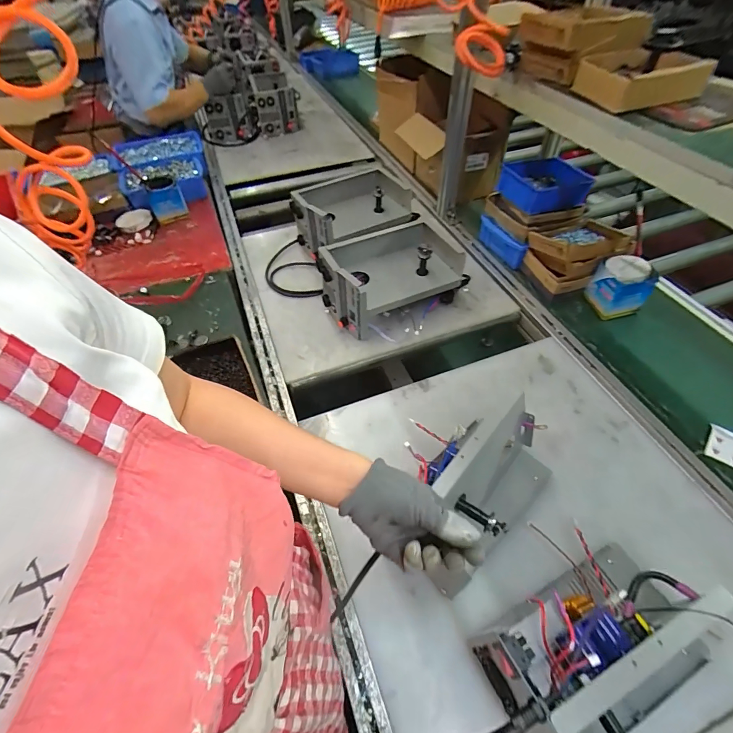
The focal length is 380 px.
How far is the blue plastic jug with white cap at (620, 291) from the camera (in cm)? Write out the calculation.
Endpoints: (643, 258), (600, 317)
Real size ≈ 16.9 cm
Size in the image = √((643 - 600)² + (317 - 258)²) = 73 px
Distance = focal length · real size / size in the image = 380 · 16.9 / 73 = 88.0 cm
